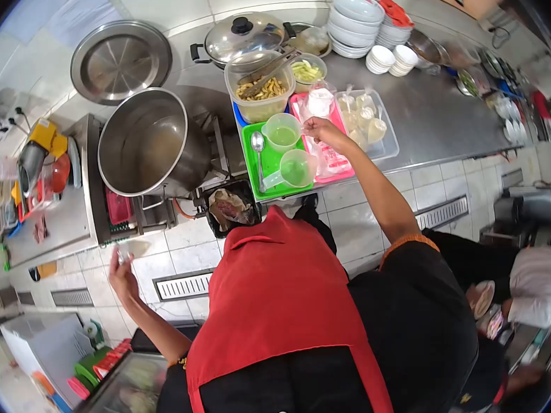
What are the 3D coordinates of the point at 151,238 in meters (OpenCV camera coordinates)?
(-0.982, 0.249, 1.489)

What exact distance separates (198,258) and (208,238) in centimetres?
17.9

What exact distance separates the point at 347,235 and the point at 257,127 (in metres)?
1.202

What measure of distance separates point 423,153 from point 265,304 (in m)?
0.799

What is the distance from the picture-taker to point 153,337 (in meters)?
0.383

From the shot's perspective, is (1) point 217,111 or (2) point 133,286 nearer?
(2) point 133,286

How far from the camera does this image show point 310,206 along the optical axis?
1364mm

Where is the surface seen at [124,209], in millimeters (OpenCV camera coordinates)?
(-801, 6, 938)

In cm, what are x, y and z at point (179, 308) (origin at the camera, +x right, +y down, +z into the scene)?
(-76.1, 80.8, 145.4)

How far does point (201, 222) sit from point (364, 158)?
51.75 inches

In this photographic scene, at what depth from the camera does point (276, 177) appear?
0.548 metres

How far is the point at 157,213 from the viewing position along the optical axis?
132.6 centimetres

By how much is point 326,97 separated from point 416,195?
57.90 inches

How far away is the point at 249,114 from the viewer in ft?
1.825

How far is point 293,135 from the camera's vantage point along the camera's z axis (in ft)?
2.020

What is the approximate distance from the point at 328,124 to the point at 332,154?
0.465 feet

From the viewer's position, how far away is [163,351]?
38.1cm

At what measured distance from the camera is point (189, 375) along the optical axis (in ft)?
0.592

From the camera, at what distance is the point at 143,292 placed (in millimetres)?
1524
